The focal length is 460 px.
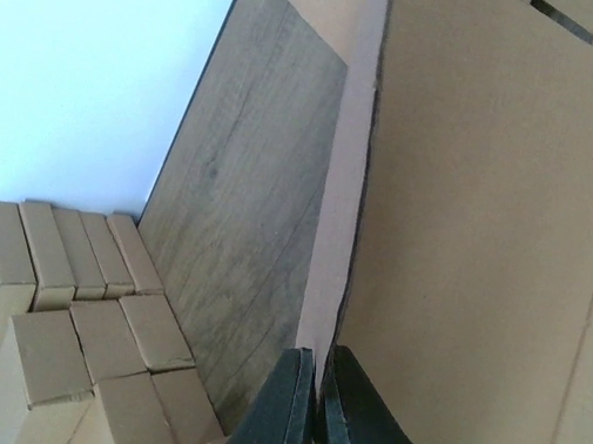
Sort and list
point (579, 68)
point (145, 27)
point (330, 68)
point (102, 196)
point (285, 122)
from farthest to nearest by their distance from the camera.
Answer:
1. point (102, 196)
2. point (145, 27)
3. point (285, 122)
4. point (330, 68)
5. point (579, 68)

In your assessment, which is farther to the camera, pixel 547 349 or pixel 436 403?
pixel 547 349

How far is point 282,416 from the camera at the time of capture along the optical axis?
0.064 metres

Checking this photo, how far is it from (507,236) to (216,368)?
36.0 cm

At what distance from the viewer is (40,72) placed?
1.500 ft

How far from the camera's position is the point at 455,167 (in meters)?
0.160

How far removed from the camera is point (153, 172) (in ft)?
1.984

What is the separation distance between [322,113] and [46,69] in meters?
0.289

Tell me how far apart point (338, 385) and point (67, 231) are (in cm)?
53.9

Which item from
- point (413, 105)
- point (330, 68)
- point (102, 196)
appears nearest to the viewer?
point (413, 105)

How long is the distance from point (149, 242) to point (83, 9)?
0.271 metres

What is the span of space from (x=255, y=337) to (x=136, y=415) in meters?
0.122

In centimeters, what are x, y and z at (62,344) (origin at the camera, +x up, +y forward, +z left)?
(-11.3, 43.5, 21.6)

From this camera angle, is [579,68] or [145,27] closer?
[579,68]

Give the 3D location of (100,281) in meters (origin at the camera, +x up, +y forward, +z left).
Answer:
(-0.064, 0.505, 0.211)

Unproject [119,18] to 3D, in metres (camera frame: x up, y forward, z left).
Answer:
(0.206, 0.462, 0.179)

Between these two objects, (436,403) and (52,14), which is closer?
(436,403)

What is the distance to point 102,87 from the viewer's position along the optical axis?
499 millimetres

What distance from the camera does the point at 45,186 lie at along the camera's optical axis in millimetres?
539

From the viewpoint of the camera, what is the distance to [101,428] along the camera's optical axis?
0.401 metres

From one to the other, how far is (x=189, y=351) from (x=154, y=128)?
26.7cm

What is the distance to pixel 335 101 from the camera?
36.6cm

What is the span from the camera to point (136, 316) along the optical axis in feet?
1.631
